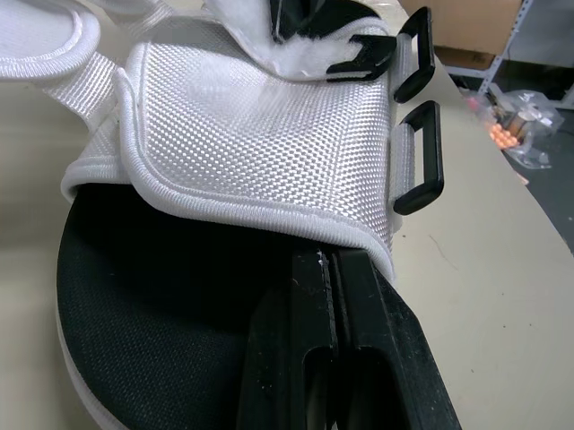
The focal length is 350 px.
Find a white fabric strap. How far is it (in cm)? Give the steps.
Location: (84, 91)
Opposite edges: (66, 106), (108, 58)
Size in the image = √((108 − 66)² + (106 − 58)²) = 64 px
True size ≈ 2.1 cm
Depth = focal length × true size / size in the image = 350 × 2.1 / 64 = 11.5 cm
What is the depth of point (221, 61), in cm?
11.3
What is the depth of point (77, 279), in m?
0.09
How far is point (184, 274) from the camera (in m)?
0.10
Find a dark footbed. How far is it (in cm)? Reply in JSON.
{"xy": [160, 290], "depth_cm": 9.6}
